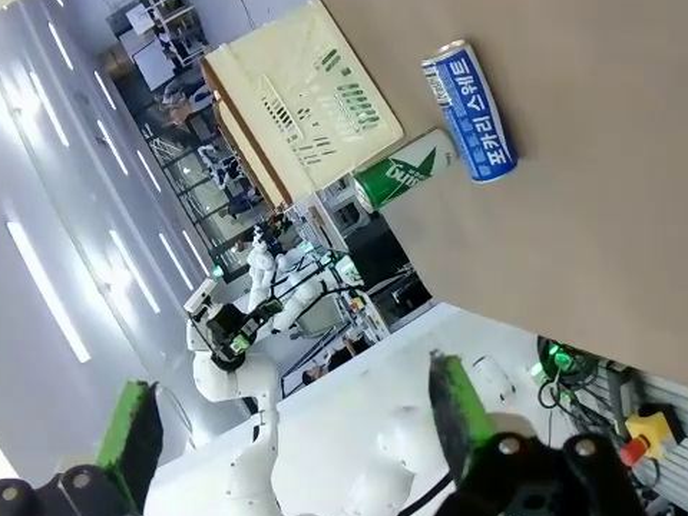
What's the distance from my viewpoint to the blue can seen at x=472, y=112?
Around 46 centimetres
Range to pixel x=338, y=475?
Around 182 centimetres
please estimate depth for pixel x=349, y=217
Around 411 centimetres
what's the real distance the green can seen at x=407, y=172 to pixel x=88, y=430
Around 296 centimetres
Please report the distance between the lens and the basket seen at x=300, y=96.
Around 71 centimetres
